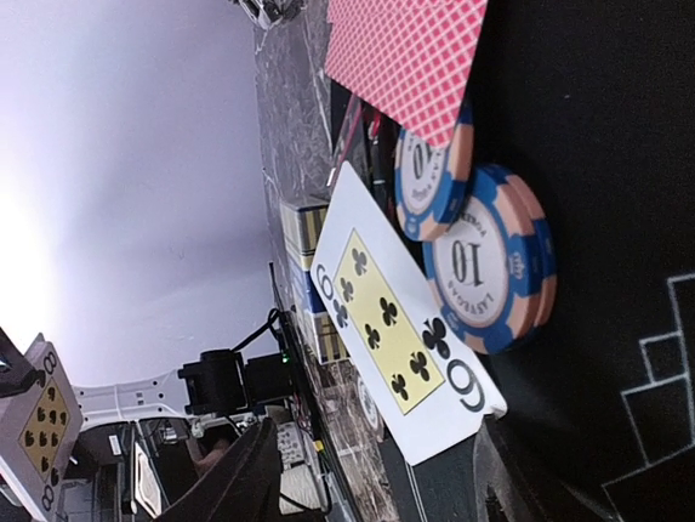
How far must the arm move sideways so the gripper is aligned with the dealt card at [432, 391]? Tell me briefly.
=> Looks like 1.6 cm right.
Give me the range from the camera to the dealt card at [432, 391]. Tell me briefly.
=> Estimated at 11.6 cm.
